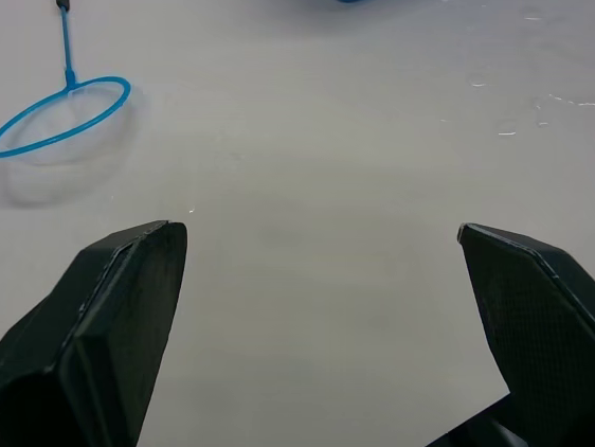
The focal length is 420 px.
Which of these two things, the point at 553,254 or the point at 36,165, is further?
the point at 36,165

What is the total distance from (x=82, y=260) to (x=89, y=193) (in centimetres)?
14.9

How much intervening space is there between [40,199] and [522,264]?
21.4cm

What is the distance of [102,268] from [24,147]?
0.620 feet

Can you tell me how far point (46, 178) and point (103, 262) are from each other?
0.574ft

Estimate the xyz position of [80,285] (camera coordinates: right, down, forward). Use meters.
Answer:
(-0.033, 0.009, 0.065)

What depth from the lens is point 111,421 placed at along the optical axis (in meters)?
0.064

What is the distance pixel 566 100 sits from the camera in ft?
0.630

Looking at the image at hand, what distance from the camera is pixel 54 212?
0.201m

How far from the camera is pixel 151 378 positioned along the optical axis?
0.077m

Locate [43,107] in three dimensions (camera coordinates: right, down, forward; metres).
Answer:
(-0.140, -0.064, 0.231)

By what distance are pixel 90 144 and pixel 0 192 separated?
5.0 cm

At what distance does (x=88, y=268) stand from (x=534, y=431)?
7.9 cm

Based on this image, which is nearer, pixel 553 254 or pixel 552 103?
pixel 553 254

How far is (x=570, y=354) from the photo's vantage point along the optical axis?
2.46 inches

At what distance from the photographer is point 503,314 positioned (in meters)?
0.081

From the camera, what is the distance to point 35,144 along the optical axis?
0.218m

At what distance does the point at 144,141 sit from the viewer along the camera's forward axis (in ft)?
0.709

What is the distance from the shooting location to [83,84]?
235mm

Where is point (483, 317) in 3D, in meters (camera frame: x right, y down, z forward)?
(0.037, 0.019, 0.083)
